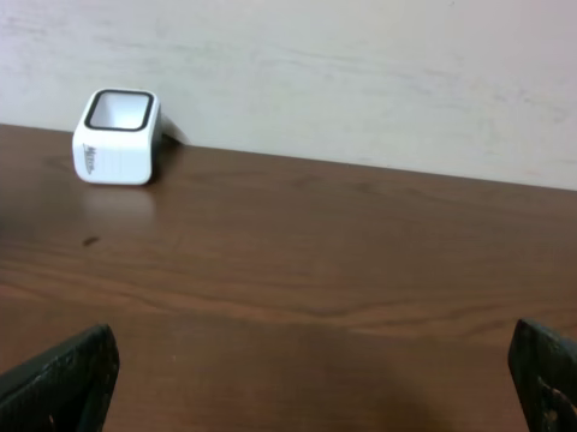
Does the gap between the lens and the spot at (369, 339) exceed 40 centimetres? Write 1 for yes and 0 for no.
0
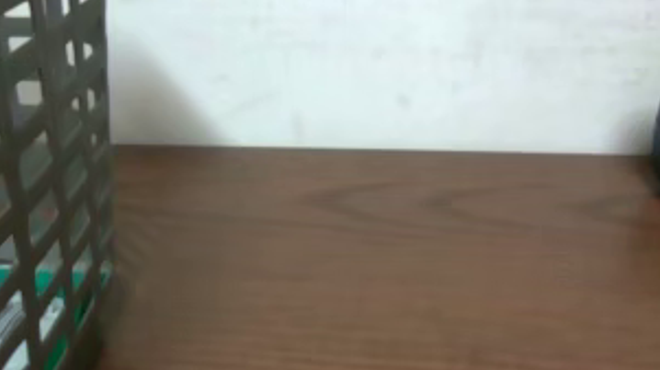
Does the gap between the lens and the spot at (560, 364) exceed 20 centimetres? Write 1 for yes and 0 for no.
1
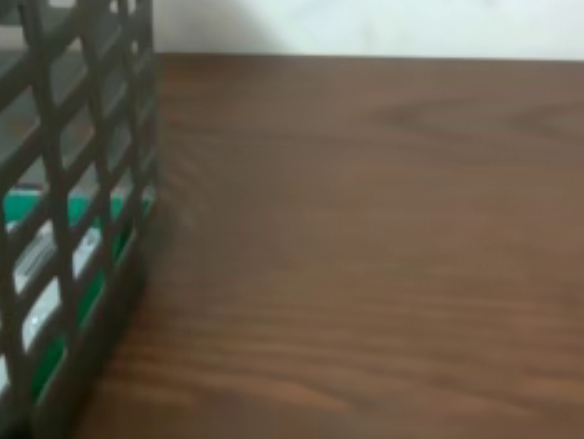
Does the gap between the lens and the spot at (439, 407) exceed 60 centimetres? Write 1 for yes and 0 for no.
0
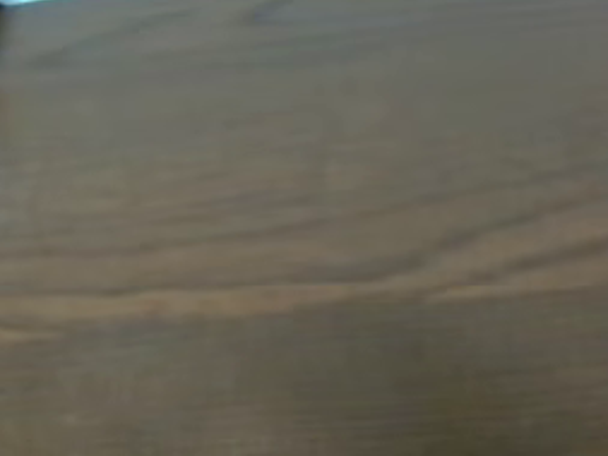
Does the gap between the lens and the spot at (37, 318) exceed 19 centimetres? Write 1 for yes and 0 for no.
1
